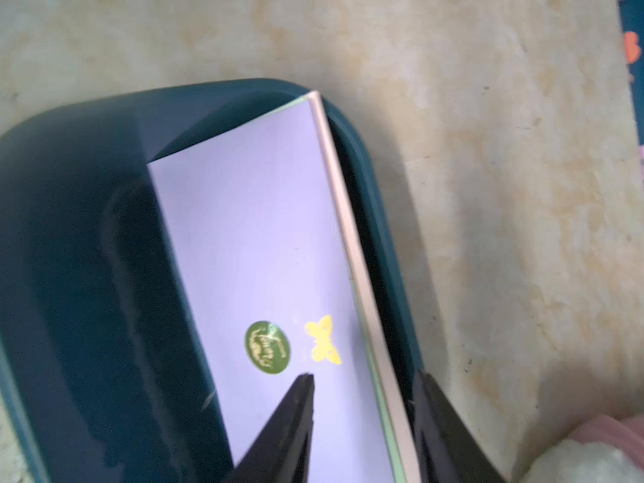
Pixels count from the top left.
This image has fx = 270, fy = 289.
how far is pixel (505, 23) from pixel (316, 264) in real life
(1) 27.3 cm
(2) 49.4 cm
(1) 27.3 cm
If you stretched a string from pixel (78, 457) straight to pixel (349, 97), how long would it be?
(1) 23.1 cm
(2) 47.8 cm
(1) 23.1 cm
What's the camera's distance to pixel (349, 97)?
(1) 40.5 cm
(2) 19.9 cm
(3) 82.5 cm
(2) 19.9 cm
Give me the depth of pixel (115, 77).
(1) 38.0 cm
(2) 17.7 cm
(2) 17.7 cm
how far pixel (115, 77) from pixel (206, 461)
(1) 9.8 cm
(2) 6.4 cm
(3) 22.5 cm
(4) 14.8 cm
(3) 22.5 cm
